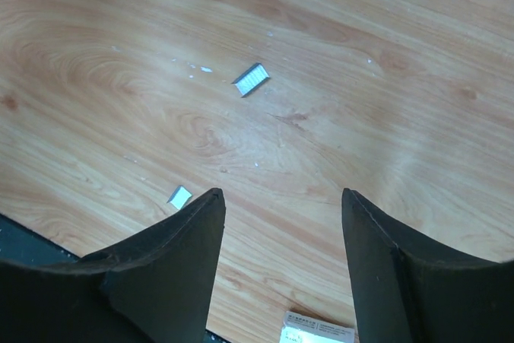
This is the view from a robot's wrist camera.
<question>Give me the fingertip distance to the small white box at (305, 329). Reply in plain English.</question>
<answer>Around 14.6cm, I'd say.</answer>
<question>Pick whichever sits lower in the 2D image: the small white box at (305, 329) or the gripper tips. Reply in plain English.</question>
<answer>The small white box at (305, 329) is lower in the 2D image.</answer>
